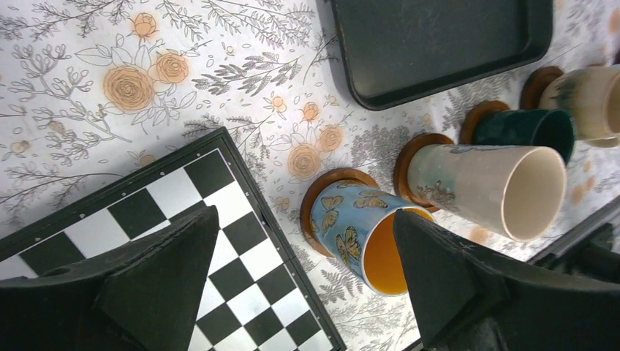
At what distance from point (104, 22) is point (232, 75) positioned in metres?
0.11

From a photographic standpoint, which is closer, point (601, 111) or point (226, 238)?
point (226, 238)

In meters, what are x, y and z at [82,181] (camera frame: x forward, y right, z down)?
(0.273, -0.201, 0.002)

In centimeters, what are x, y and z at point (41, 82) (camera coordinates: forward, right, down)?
(25.0, -21.7, -7.8)

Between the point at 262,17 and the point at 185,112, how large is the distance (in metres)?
0.12

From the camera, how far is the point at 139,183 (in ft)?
0.89

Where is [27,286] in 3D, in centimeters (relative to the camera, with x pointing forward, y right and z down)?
(5.1, -4.7, 1.8)

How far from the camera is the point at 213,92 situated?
302 millimetres

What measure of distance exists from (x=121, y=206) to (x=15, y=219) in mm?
83

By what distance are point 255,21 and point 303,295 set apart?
297mm

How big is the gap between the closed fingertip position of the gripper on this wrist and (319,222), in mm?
184

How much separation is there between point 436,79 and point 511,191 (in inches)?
6.56

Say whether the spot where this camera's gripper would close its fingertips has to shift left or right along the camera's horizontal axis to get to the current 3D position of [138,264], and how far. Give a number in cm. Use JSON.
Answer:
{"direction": "left", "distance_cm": 4.1}

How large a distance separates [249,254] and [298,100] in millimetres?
170

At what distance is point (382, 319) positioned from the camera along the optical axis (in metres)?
0.45

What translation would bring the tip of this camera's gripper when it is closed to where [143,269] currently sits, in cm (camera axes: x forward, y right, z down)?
(-7.0, -4.1, 0.4)

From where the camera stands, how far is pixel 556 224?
57.7 cm

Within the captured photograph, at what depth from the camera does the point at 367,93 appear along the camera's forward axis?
36.7cm

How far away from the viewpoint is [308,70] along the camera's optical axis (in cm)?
33.6

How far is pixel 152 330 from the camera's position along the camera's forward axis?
0.09m

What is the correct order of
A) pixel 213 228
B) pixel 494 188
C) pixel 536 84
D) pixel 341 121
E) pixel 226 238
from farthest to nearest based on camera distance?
pixel 536 84 > pixel 341 121 > pixel 226 238 > pixel 494 188 > pixel 213 228

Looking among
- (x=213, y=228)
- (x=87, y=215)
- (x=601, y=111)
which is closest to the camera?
(x=213, y=228)

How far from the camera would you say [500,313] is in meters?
0.07

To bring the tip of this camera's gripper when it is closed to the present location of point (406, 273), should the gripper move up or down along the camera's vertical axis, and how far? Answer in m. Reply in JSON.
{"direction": "down", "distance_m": 0.022}

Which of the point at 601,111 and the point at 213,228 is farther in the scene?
the point at 601,111

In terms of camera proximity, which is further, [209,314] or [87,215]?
[209,314]

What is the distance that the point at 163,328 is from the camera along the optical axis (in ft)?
0.30
